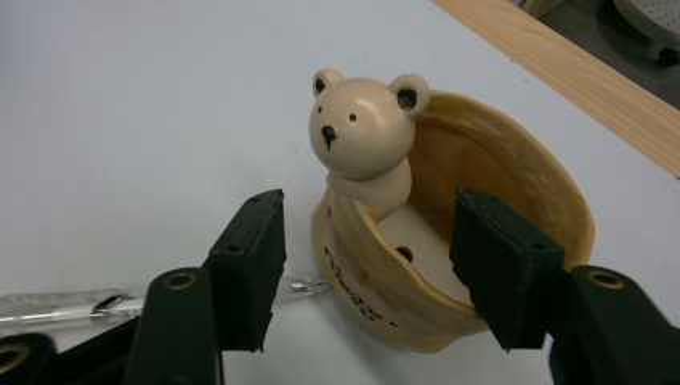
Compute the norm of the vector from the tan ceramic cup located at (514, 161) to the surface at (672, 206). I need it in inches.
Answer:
6.0in.
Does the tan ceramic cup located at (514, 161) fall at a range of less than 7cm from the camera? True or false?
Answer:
False.
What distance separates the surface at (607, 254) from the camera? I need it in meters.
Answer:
0.181m.
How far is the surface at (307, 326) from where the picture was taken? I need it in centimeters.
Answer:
15.2cm.
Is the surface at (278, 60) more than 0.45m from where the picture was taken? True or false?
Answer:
False.
